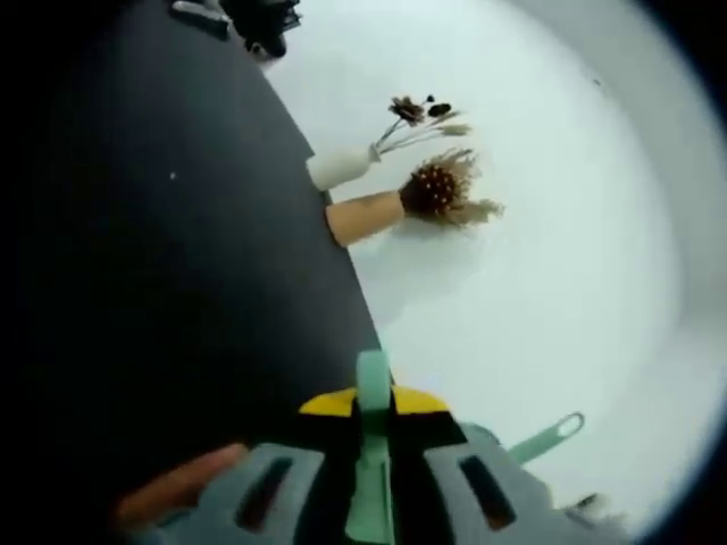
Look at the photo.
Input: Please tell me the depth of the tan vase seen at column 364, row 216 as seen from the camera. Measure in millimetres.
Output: The tan vase seen at column 364, row 216 sits about 425 millimetres away.
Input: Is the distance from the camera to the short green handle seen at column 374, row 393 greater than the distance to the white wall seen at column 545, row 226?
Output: no
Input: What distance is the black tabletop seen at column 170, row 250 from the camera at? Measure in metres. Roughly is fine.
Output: About 0.07 metres.
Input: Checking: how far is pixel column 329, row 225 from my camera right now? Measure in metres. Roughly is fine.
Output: 0.43 metres or so.
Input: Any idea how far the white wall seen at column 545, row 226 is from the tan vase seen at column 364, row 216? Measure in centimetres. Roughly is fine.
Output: Straight line: 51 centimetres.
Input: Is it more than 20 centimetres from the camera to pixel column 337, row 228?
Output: yes
